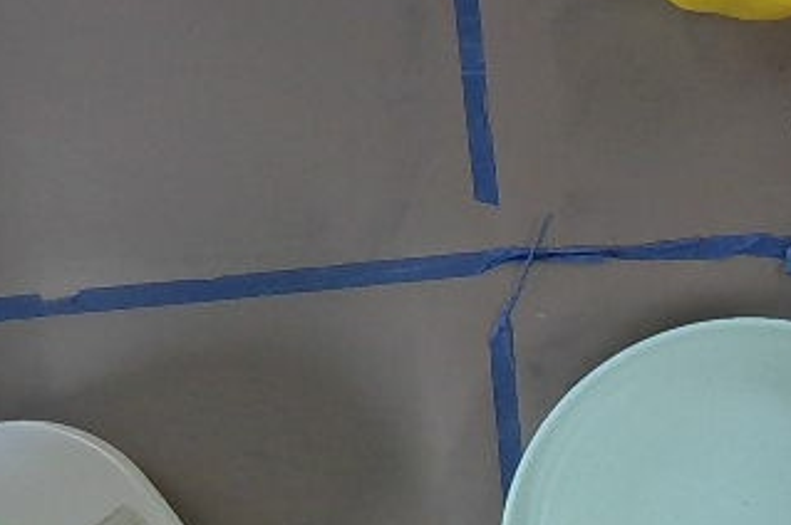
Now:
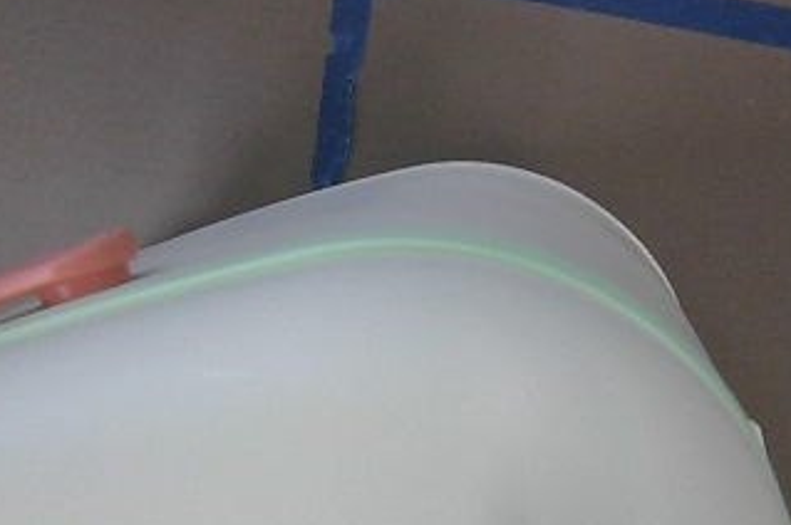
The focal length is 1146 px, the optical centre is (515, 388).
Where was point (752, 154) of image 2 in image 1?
[185, 369]
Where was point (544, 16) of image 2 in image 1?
[33, 324]
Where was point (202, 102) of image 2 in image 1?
out of view
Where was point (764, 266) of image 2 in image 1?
[218, 433]
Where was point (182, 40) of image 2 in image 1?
out of view
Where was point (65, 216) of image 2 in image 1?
out of view
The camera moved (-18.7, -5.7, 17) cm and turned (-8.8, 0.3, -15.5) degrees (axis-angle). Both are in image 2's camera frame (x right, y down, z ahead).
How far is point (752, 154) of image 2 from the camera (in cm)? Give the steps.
Same point in image 1: (185, 369)
Lens distortion: small
Without the rotation = (185, 369) rotated by (8.8, -0.3, 15.5) degrees = (213, 102)
Parallax in x = 213 − 752 = -539 px
Pixels from centre = 213 − 515 = -302 px
Depth = (focal length × move right − pixels from centre × move ahead) / parallax = (1146 × (-18.7) − (-302) × 17) / (-539) = (-21430.2 − (-5134)) / (-539) = -16296.2 / (-539) = 30.2 cm
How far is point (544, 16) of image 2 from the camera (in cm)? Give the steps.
Same point in image 1: (33, 324)
Lens distortion: small
Without the rotation = (33, 324) rotated by (8.8, -0.3, 15.5) degrees = (72, 13)
Parallax in x = 72 − 544 = -472 px
Pixels from centre = 72 − 515 = -443 px
Depth = (focal length × move right − pixels from centre × move ahead) / parallax = (1146 × (-18.7) − (-443) × 17) / (-472) = (-21430.2 − (-7531)) / (-472) = -13899.2 / (-472) = 29.4 cm
